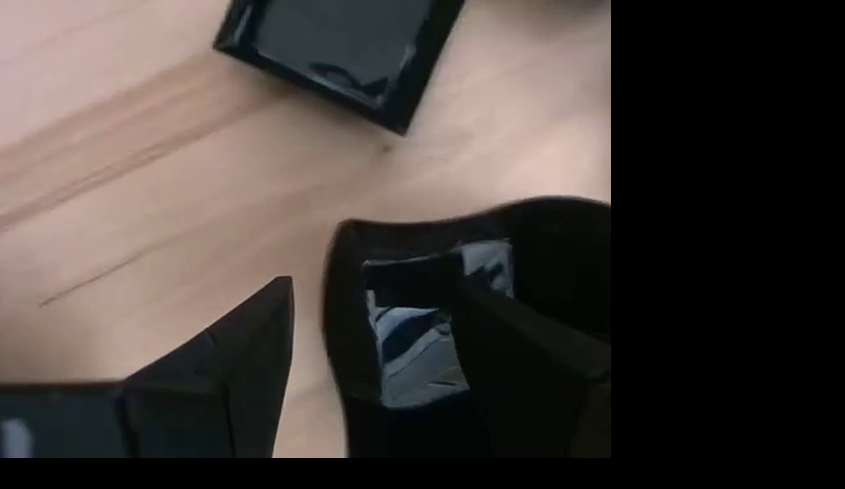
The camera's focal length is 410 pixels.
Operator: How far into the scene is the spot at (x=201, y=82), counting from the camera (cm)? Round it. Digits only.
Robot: 14
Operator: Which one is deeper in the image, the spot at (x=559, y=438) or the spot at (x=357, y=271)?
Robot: spot at (x=357, y=271)
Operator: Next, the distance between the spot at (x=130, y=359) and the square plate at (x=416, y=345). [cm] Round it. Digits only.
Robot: 10
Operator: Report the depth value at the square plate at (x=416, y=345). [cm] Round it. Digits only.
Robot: 11
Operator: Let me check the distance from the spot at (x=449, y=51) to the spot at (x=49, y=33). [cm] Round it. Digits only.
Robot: 13
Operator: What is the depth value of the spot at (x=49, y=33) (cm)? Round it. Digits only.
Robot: 13
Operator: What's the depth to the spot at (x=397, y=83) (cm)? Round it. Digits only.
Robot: 13
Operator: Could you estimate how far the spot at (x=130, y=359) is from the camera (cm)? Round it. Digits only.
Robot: 15
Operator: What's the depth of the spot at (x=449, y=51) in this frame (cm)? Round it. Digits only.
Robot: 14
